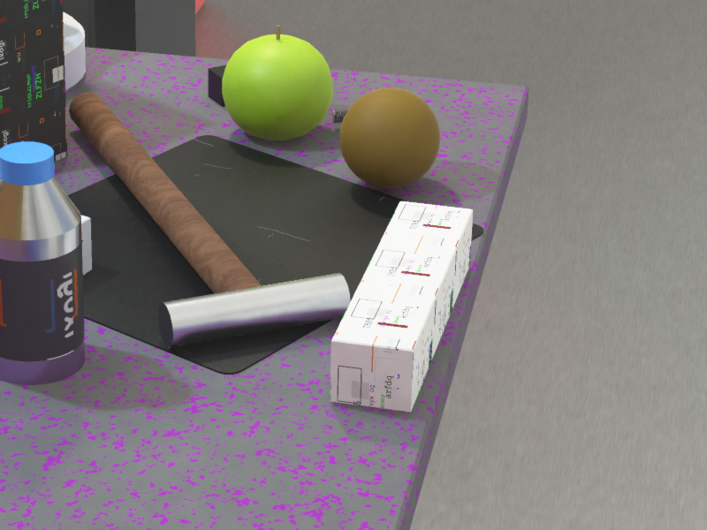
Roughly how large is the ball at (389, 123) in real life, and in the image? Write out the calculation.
True size ≈ 6.5 cm
Edge pixels: (389, 87), (389, 187)
Size in the image = 187 − 87 = 100 px
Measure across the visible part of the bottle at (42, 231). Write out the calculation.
True size ≈ 13.5 cm
Edge pixels: (42, 143), (42, 383)
Size in the image = 383 − 143 = 240 px
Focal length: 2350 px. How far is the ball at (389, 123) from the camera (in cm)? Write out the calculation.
Depth = focal length × true size ÷ size in the image = 2350 × 6.5 ÷ 100 = 152.8 cm
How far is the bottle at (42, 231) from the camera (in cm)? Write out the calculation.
Depth = focal length × true size ÷ size in the image = 2350 × 13.5 ÷ 240 = 132.2 cm
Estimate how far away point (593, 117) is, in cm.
374.5
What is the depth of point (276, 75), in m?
1.590
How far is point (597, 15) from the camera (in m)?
4.173
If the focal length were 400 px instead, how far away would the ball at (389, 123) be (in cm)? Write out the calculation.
Depth = focal length × true size ÷ size in the image = 400 × 6.5 ÷ 100 = 26.0 cm
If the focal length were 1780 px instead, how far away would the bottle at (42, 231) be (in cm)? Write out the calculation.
Depth = focal length × true size ÷ size in the image = 1780 × 13.5 ÷ 240 = 100.1 cm
